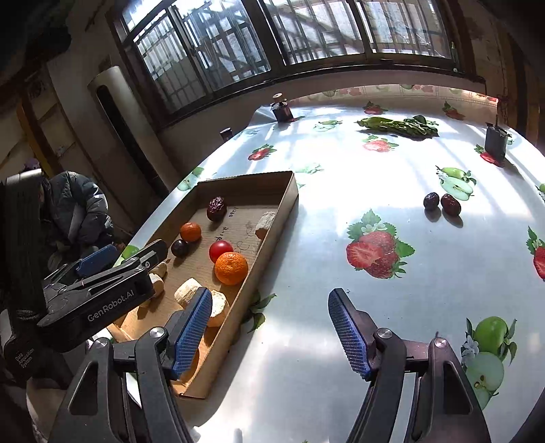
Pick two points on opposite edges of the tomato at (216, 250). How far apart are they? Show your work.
True span ≈ 2.8 cm
Opposite edges: (209, 256), (229, 243)
Span in pixels = √((229 - 209)² + (256 - 243)²) = 24 px
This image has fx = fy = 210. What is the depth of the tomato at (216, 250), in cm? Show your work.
Distance from the camera = focal length · true span / span in pixels = 210 · 2.8 / 24 = 24.5 cm
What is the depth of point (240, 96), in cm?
124.0
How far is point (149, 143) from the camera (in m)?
1.571
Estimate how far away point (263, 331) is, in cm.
18.1
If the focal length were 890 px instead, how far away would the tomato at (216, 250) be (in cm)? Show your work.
Distance from the camera = focal length · true span / span in pixels = 890 · 2.8 / 24 = 103.8 cm
